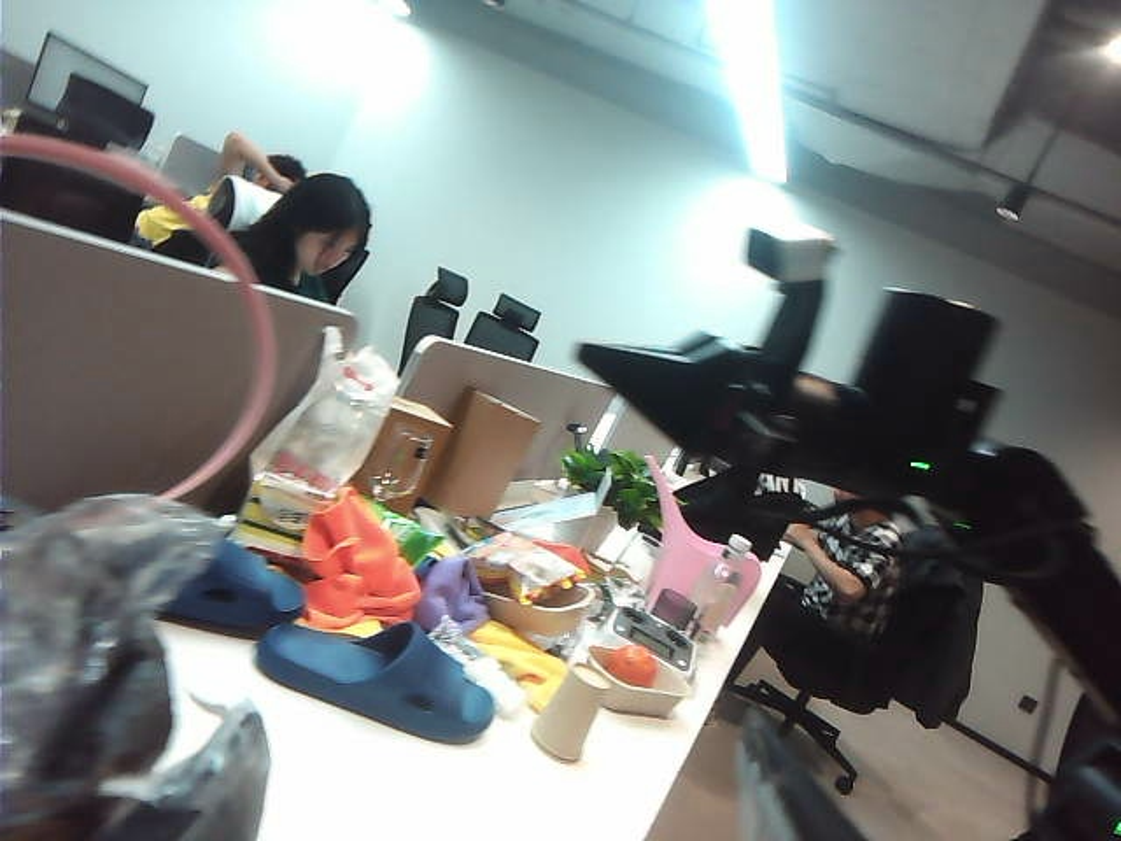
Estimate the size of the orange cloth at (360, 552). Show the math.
Physical span ≈ 16.0 cm
Endpoints: (359, 496), (363, 618)
Apparent span = √((363 − 359)² + (618 − 496)²) = 122 px
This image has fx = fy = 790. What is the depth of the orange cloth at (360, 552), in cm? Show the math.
Distance = focal length × physical span / apparent span = 790 × 16.0 / 122 = 103.6 cm
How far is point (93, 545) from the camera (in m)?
0.310
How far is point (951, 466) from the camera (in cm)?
43.0
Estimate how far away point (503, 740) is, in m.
0.953
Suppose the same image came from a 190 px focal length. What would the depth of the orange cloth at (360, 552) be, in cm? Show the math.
Distance = focal length × physical span / apparent span = 190 × 16.0 / 122 = 24.9 cm
